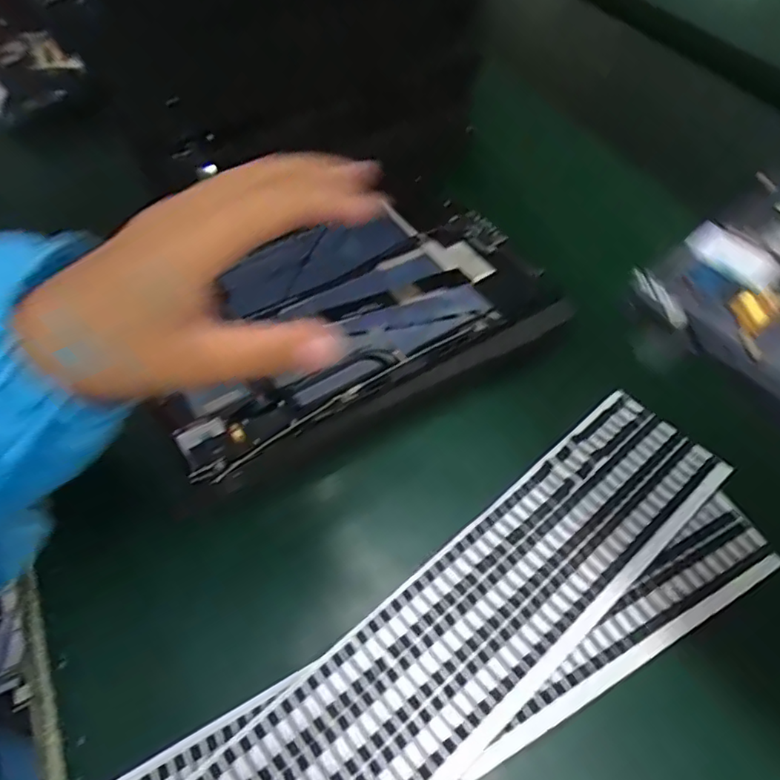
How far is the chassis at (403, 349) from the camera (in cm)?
35.7
